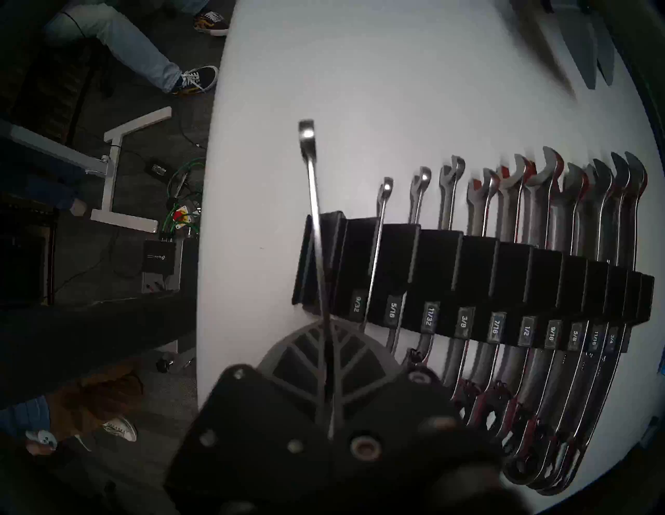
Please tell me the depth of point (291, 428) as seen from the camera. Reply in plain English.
The depth of point (291, 428) is 2.2 in.
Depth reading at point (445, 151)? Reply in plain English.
The estimated depth of point (445, 151) from the camera is 6.0 in.
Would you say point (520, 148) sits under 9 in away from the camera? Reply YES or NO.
YES
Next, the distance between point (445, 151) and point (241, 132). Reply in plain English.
Point (445, 151) and point (241, 132) sit about 5.3 in from each other.
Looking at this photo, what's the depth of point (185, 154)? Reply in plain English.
The depth of point (185, 154) is 44.0 in.
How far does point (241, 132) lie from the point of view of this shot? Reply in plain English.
Relative to the camera, point (241, 132) sits at a depth of 6.4 in.
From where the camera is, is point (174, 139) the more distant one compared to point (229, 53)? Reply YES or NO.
YES
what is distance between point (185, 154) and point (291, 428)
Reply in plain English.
The vector from point (185, 154) to point (291, 428) has a length of 53.3 in.
